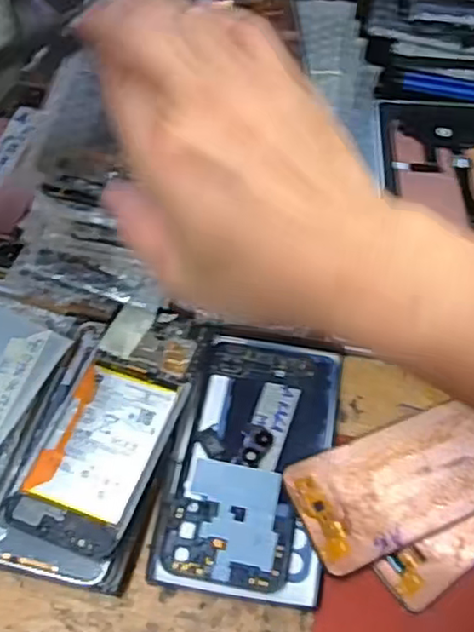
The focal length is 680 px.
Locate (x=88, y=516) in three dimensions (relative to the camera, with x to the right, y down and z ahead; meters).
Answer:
(-0.086, 0.116, 0.393)

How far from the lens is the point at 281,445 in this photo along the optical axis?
439 millimetres

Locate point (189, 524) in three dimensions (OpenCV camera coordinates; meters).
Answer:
(-0.029, 0.127, 0.410)

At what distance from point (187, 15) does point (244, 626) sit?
31.8 cm

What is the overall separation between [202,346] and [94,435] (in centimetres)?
9.1

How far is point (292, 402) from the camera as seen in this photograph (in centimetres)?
45.5

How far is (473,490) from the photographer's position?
412 mm

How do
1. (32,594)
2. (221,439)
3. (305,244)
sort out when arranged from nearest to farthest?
(305,244)
(32,594)
(221,439)

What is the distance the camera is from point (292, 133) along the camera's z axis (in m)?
0.254

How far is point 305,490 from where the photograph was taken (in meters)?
0.404

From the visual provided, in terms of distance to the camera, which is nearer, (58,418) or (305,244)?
(305,244)

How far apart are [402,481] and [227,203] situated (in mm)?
244

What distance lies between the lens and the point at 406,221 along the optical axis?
24.8 cm

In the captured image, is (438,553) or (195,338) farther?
(195,338)

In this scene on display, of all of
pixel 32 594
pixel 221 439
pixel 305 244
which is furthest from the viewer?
pixel 221 439

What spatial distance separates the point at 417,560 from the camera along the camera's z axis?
394 millimetres

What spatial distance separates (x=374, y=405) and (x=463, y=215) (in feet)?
0.462

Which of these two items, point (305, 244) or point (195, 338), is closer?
point (305, 244)

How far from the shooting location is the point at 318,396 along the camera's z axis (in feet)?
1.487

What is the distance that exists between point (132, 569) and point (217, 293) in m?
0.215

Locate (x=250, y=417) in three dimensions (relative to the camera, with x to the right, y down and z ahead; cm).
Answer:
(0.9, 6.8, 45.0)

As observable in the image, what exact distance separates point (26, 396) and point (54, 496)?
71mm

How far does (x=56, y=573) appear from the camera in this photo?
15.06 inches
